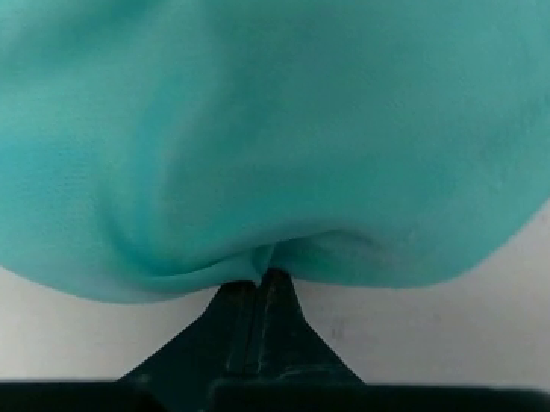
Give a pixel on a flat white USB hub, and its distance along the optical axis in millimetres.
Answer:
not found
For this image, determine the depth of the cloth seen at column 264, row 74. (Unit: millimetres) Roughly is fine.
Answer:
127 mm
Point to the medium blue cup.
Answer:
no medium blue cup in view
